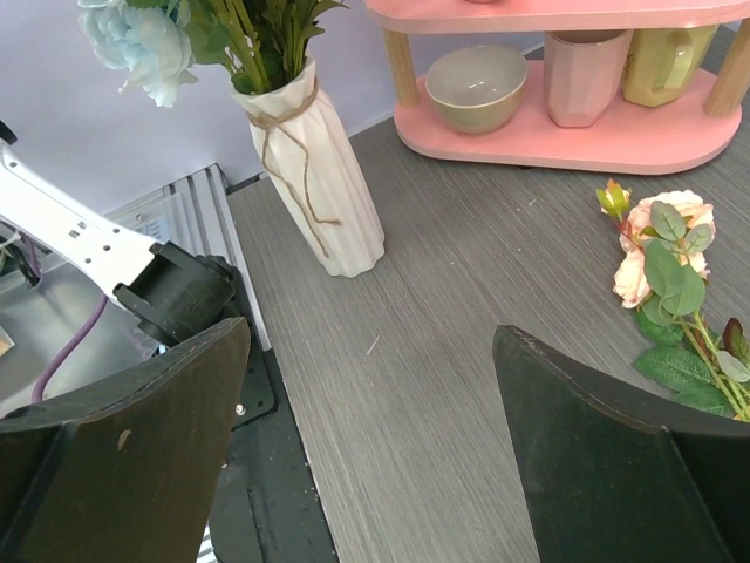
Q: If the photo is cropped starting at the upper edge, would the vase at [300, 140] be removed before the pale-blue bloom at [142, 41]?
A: no
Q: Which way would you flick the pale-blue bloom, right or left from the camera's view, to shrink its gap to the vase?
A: right
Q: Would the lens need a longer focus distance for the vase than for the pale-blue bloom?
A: yes
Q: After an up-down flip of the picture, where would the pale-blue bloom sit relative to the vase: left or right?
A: left
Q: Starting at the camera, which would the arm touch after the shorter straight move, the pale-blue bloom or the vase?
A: the pale-blue bloom
